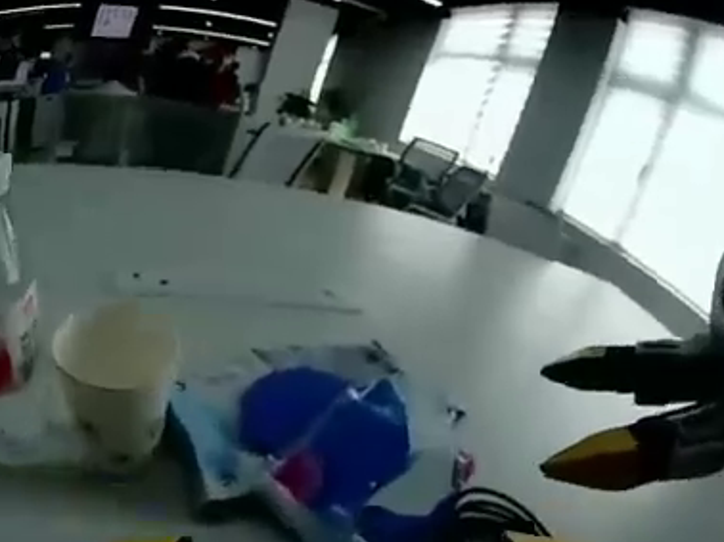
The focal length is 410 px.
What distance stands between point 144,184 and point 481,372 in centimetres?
63.1

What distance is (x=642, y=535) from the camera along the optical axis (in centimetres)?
22.6

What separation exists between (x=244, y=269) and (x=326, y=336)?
14.0cm

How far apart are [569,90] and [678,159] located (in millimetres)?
966

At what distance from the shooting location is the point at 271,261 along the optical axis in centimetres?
48.2

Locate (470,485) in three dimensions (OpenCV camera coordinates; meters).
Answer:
(0.078, 0.150, 0.251)

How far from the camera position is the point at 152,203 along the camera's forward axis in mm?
572

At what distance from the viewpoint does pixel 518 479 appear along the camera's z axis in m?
0.267

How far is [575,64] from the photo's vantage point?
7.424 ft

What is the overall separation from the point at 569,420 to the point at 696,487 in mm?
199

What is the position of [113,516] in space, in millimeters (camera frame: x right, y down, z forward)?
(-141, 128, 163)

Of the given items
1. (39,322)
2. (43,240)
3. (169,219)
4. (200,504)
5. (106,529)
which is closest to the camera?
(106,529)

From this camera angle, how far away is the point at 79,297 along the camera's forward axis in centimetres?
32.4

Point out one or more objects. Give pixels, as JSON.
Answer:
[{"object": "white paper cup", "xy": [117, 376]}, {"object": "blue tissue pack", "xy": [324, 437]}, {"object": "black cable", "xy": [481, 523]}]

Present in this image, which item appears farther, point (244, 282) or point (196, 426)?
point (244, 282)

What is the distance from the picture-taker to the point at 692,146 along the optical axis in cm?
154.5

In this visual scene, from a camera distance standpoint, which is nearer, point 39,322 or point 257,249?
point 39,322

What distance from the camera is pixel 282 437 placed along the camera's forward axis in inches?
9.35
